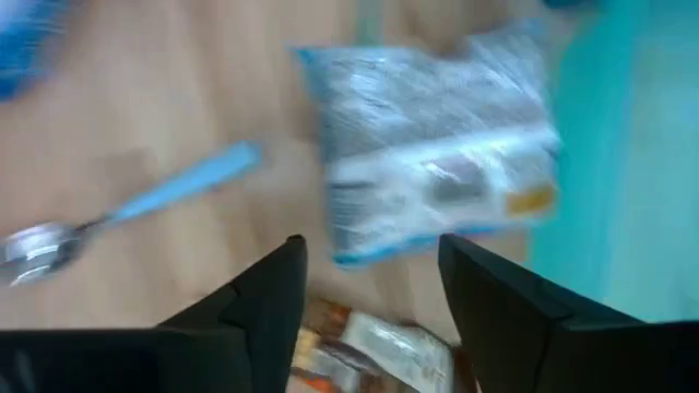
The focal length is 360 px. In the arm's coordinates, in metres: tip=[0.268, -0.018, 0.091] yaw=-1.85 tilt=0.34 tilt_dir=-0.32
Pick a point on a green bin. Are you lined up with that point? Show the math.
Green bin: at (628, 164)
Where the gripper would land: (368, 232)
Gap right in the image ≈ 0.164 m
Gap up in the image ≈ 0.035 m
Image right, in the arm's axes = (cos(yaw), sin(yaw)) = (cos(-1.85), sin(-1.85)) = (-0.276, -0.961)
Image up, in the arm's axes = (-sin(yaw), cos(yaw)) = (0.961, -0.276)
Move = gap right × image right + gap up × image up = 0.164 × (-0.276, -0.961) + 0.035 × (0.961, -0.276) = (-0.012, -0.167) m
Goal = tip + move = (0.268, -0.018) + (-0.012, -0.167) = (0.256, -0.185) m
Distance to move = √((-0.012)² + (-0.167)²) = 0.167 m
Lined up (within 0.02 m)? 0.167 ≥ 0.02, so no
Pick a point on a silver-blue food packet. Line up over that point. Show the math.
Silver-blue food packet: at (437, 186)
Where the gripper would land: (368, 232)
Gap right in the image ≈ 0.032 m
Gap up in the image ≈ 0.022 m
Image right, in the arm's axes = (cos(yaw), sin(yaw)) = (cos(-1.85), sin(-1.85)) = (-0.276, -0.961)
Image up, in the arm's axes = (-sin(yaw), cos(yaw)) = (0.961, -0.276)
Move = gap right × image right + gap up × image up = 0.032 × (-0.276, -0.961) + 0.022 × (0.961, -0.276) = (0.012, -0.037) m
Goal = tip + move = (0.268, -0.018) + (0.012, -0.037) = (0.280, -0.055) m
Distance to move = √(0.012² + (-0.037)²) = 0.039 m
Lined up already (within 0.02 m)? 0.039 ≥ 0.02, so no
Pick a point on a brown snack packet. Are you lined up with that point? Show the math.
Brown snack packet: at (377, 349)
Where the gripper would land: (368, 232)
Gap right in the image ≈ 0.007 m
Gap up in the image ≈ -0.063 m
Image right, in the arm's axes = (cos(yaw), sin(yaw)) = (cos(-1.85), sin(-1.85)) = (-0.276, -0.961)
Image up, in the arm's axes = (-sin(yaw), cos(yaw)) = (0.961, -0.276)
Move = gap right × image right + gap up × image up = 0.007 × (-0.276, -0.961) + (-0.063) × (0.961, -0.276) = (-0.062, 0.011) m
Goal = tip + move = (0.268, -0.018) + (-0.062, 0.011) = (0.206, -0.007) m
Distance to move = √((-0.062)² + 0.011²) = 0.063 m
Lined up (within 0.02 m)? 0.063 ≥ 0.02, so no
